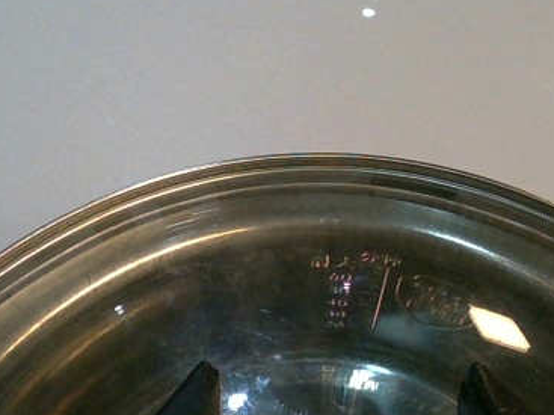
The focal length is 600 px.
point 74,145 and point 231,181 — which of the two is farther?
point 74,145

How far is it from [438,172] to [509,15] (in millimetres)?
323

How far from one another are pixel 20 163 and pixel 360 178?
0.266 m

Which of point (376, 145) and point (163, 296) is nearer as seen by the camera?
point (163, 296)

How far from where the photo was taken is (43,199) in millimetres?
357

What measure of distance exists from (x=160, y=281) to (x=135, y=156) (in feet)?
0.713

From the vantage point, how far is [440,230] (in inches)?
6.87

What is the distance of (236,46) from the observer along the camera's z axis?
43.4 cm

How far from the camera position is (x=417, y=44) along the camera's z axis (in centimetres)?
43.2

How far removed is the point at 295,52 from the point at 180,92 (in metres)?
0.086

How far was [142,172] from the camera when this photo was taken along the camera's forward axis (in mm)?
367

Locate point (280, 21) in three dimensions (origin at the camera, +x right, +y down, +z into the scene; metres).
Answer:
(0.002, -0.134, 0.449)

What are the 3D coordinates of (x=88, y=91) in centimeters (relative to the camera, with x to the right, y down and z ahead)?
(-12.6, -7.7, 41.1)

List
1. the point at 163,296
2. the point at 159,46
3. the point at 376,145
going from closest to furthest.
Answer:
1. the point at 163,296
2. the point at 376,145
3. the point at 159,46

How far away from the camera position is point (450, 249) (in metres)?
0.174

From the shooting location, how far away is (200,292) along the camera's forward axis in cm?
17.5

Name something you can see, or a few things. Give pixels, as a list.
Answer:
- glass lid [299, 295]

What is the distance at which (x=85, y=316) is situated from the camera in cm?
16.3
